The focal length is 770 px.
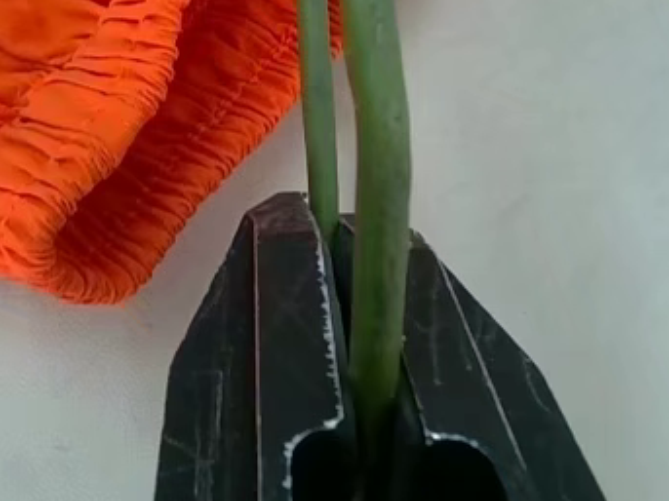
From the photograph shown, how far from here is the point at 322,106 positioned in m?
0.085

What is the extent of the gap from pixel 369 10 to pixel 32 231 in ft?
0.149

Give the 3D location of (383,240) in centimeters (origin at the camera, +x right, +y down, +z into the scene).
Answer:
(0.4, -0.1, 6.6)

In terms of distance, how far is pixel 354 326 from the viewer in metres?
0.067

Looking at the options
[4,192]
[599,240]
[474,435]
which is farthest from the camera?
[599,240]

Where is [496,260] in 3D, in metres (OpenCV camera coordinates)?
(0.026, 0.001, 0.126)

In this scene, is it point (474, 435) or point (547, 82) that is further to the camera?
point (547, 82)

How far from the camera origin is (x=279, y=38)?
0.111 metres

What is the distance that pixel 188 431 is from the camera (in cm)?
6.2

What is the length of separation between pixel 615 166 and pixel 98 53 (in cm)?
8.8

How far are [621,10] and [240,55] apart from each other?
7.5cm

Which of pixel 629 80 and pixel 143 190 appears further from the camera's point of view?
pixel 629 80

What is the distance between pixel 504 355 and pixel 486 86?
0.076m

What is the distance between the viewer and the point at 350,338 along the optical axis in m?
0.072

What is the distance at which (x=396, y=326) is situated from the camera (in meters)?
0.066

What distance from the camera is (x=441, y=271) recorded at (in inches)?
2.89

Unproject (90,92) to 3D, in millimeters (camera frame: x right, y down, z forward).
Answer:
(-32, -21, 96)

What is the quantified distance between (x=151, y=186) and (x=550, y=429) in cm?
6.0

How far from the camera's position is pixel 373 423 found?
2.67 inches

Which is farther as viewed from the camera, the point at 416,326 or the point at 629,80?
the point at 629,80

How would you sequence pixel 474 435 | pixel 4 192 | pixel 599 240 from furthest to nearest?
pixel 599 240 > pixel 4 192 > pixel 474 435

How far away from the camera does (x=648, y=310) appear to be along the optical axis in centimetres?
12.8

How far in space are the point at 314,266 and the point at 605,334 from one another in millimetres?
71
